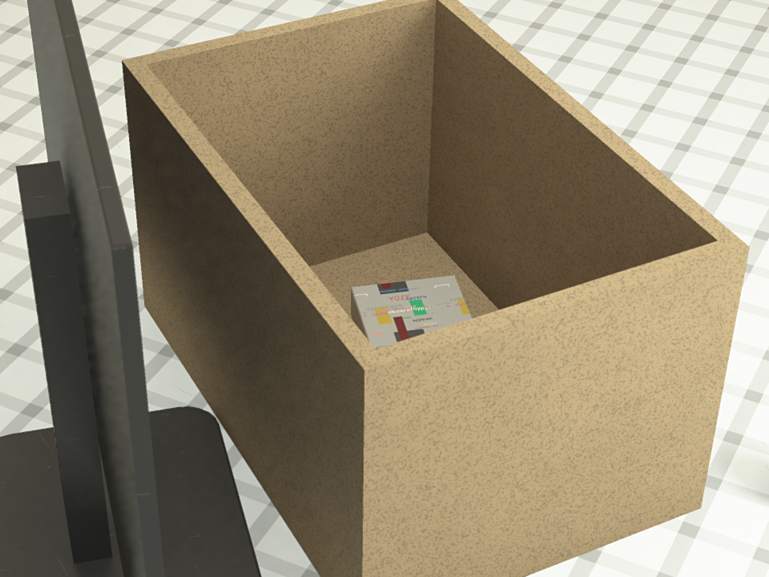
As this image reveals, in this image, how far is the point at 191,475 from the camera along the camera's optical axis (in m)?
1.11

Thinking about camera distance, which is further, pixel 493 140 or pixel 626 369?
pixel 493 140

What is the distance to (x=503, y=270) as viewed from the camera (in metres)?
1.25

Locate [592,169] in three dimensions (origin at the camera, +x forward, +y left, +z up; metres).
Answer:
(1.091, -0.140, 0.080)

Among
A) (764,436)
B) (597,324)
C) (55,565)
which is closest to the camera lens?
(597,324)

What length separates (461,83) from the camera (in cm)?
122.9

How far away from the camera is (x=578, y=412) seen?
98.7 cm

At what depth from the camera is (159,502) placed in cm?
109.1

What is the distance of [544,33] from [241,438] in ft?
2.25

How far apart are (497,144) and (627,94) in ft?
1.27

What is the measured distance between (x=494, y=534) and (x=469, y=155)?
34.8 cm

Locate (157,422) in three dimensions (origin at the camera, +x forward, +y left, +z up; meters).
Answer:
(1.155, 0.162, -0.096)

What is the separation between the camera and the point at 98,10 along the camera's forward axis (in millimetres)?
1674

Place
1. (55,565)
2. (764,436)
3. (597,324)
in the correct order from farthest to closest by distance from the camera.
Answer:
(764,436) > (55,565) > (597,324)

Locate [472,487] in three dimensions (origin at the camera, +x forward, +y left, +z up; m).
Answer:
(0.979, -0.053, -0.120)

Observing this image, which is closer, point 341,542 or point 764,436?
point 341,542

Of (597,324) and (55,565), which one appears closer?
(597,324)

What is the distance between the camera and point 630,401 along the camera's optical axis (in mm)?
1005

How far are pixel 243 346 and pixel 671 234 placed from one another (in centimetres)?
28.8

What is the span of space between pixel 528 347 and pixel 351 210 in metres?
0.40

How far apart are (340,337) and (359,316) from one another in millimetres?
329

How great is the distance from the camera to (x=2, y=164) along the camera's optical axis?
1438 mm

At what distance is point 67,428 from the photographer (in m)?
0.98
